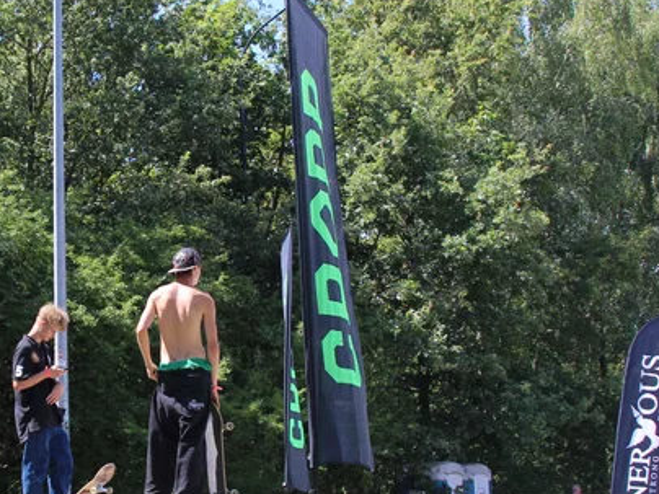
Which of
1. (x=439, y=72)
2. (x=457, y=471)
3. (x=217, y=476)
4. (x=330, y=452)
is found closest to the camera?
(x=330, y=452)

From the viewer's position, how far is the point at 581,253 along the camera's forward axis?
126ft

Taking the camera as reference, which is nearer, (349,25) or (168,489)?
(168,489)

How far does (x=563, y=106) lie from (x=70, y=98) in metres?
16.6

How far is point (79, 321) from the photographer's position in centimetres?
2402

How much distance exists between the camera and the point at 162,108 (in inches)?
1201

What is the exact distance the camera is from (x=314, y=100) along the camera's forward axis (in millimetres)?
7939

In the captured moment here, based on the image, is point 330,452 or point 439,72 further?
point 439,72

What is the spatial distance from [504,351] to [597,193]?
8.33 metres

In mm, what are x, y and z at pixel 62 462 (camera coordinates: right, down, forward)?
(-2010, 1631, 9857)

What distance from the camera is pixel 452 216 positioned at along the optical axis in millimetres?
32533

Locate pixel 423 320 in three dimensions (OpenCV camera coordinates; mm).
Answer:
(2087, 1677, 30723)

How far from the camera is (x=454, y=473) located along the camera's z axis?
29.9m

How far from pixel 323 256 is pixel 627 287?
34049 millimetres

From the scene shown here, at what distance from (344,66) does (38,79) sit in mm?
7941

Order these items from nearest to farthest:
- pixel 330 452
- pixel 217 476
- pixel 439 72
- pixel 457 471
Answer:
pixel 330 452 < pixel 217 476 < pixel 457 471 < pixel 439 72

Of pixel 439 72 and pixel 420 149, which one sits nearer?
pixel 420 149

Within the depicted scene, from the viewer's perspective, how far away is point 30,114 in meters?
30.6

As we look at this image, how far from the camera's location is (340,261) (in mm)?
7761

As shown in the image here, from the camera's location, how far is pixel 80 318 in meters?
24.0

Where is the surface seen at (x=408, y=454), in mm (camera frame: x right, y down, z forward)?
(1853, 4927, 31954)

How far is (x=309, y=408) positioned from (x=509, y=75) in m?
34.4

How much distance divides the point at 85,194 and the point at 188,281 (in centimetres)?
2143
